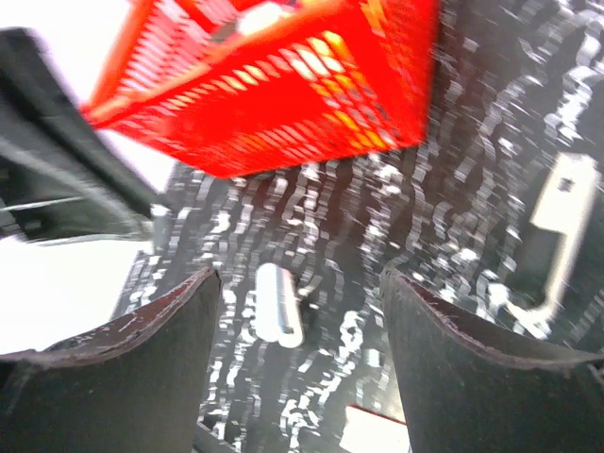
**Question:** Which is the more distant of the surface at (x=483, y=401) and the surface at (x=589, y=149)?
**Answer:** the surface at (x=589, y=149)

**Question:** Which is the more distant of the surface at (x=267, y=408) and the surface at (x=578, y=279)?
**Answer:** the surface at (x=267, y=408)

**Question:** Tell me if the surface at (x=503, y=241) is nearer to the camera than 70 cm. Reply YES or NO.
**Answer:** YES

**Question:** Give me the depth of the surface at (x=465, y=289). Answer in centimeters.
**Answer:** 36.8 cm

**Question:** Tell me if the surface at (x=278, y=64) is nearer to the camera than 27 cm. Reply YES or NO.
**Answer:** NO

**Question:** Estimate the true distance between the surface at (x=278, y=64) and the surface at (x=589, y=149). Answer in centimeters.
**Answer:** 30.5 cm

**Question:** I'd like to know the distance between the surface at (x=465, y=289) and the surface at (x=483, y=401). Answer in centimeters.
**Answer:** 33.3 cm

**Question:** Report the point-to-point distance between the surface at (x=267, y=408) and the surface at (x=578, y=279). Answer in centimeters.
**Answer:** 35.9 cm

